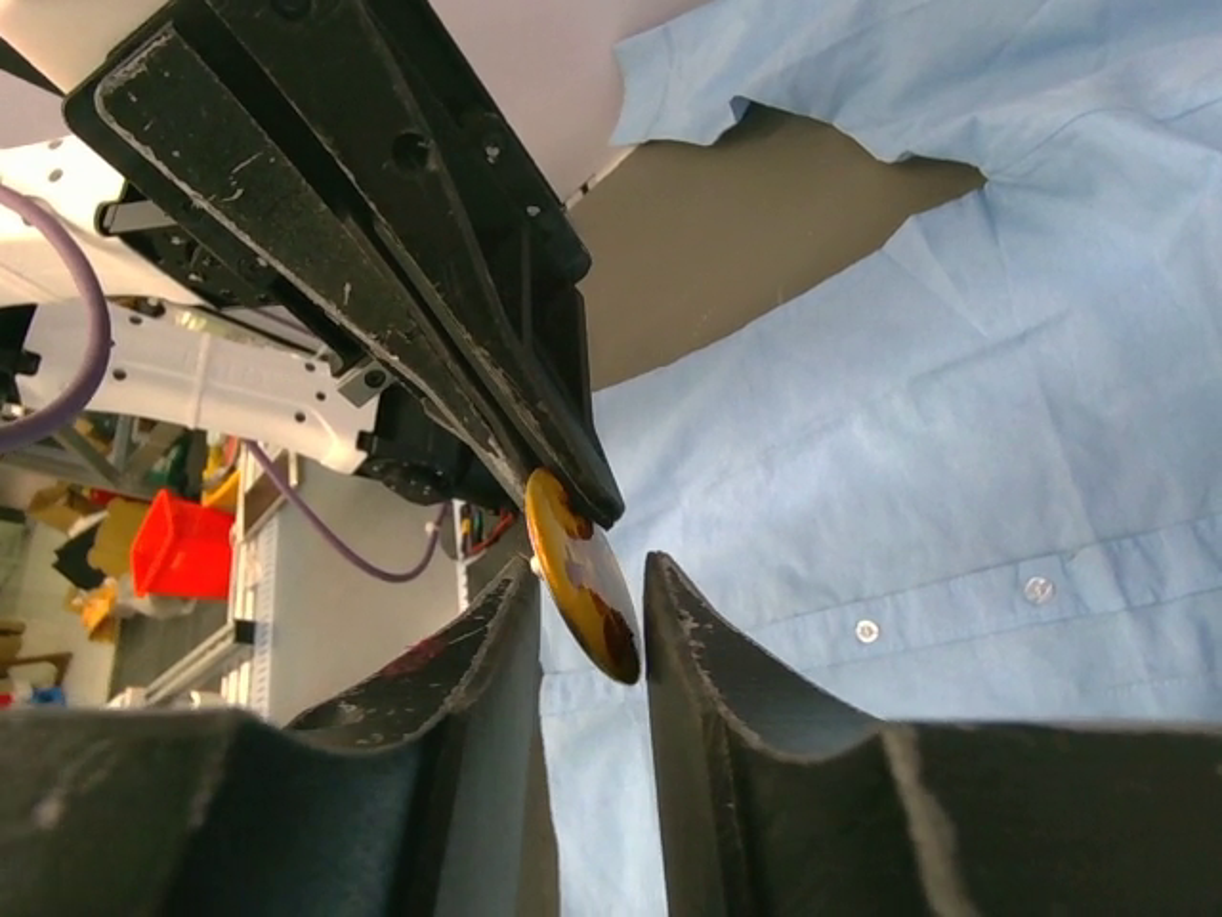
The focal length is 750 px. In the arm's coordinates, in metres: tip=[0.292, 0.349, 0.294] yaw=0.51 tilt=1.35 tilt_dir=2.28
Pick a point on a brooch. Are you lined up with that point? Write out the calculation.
Brooch: pixel (583, 575)
Spot straight below the gripper: (989, 687)
Gap right in the image ≈ 0.012 m (as if seen from straight overhead; perspective puts the point's pixel left of the landing spot)
Gap up in the image ≈ -0.007 m (as if seen from straight overhead; perspective puts the point's pixel above the landing spot)
Image right, in the arm's axes = (cos(yaw), sin(yaw)) = (cos(0.51), sin(0.51)) = (0.873, 0.488)
Image up, in the arm's axes = (-sin(yaw), cos(yaw)) = (-0.488, 0.873)
Move = gap right × image right + gap up × image up = 0.012 × (0.873, 0.488) + (-0.007) × (-0.488, 0.873) = (0.014, 0.000) m
Goal = tip + move = (0.292, 0.349) + (0.014, 0.000) = (0.306, 0.349) m
Distance to move = √(0.014² + 0.000²) = 0.014 m
Lined up (within 0.02 m)? 0.014 < 0.02, so yes
